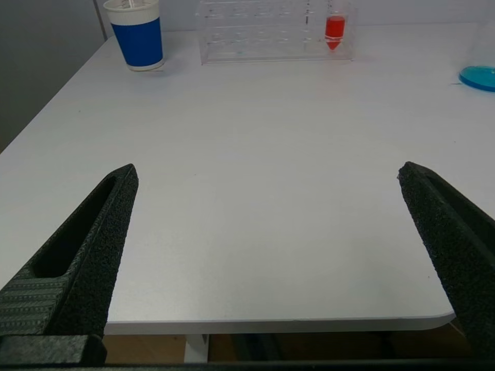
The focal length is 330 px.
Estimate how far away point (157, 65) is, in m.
0.52
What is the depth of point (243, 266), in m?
0.25
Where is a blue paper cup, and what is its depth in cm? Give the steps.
Position in the image: (143, 48)
Endpoints: (116, 36), (160, 32)
Size in pixels = √((160 - 116)² + (36 - 32)²) = 44 px
Actual size ≈ 6.5 cm
Depth = focal length × actual size / size in pixels = 330 × 6.5 / 44 = 48.8 cm
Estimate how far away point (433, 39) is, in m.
0.57
